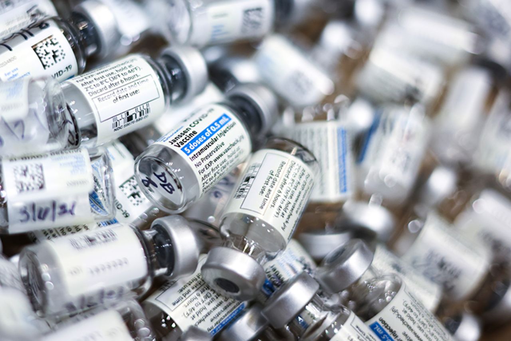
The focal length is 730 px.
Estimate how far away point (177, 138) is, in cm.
15.7
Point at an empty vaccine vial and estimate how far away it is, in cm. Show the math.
Position in the image: (105, 264)
Edges: (24, 283), (195, 242)
Apparent size = sqrt((195 - 24)**2 + (283 - 242)**2) = 176 px
Real size ~ 3.5 cm
Distance from the camera = focal length * real size / apparent size = 730 * 3.5 / 176 = 14.5 cm
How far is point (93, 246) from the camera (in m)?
0.143
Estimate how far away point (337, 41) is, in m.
0.209
